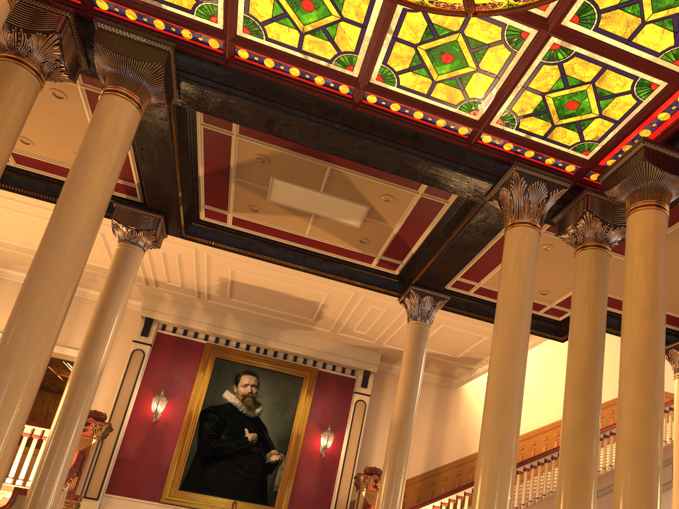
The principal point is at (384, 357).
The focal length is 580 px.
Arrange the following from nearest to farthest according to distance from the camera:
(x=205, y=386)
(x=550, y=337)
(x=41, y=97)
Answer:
(x=41, y=97), (x=550, y=337), (x=205, y=386)

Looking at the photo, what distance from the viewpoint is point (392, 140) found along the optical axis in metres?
5.86

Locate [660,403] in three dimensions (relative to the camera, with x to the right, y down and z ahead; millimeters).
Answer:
(2224, 376, 4636)

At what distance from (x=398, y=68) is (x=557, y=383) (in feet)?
37.4

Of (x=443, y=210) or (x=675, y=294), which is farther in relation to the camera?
(x=675, y=294)

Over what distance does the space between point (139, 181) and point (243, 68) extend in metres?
3.02

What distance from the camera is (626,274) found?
16.8 ft

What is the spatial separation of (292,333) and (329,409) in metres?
1.91

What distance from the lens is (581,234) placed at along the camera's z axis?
6.06 m

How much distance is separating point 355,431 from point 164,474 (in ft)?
13.3

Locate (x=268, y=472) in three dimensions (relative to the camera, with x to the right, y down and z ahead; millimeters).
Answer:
(-2440, 2455, 12295)

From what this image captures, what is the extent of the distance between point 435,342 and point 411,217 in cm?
488

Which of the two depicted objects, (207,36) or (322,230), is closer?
(207,36)

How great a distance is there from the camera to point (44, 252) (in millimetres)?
4421

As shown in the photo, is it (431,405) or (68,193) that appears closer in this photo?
(68,193)

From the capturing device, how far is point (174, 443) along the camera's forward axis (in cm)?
1193

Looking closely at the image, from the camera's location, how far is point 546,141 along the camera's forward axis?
228 inches

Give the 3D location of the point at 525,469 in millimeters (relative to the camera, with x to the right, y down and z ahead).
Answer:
(2476, 1958, 10038)

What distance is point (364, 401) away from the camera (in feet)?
43.2

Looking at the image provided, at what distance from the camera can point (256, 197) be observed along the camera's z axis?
770cm

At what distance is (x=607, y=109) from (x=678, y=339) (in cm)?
494

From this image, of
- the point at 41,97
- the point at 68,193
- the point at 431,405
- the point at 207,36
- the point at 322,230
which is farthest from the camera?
the point at 431,405

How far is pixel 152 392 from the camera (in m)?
12.1
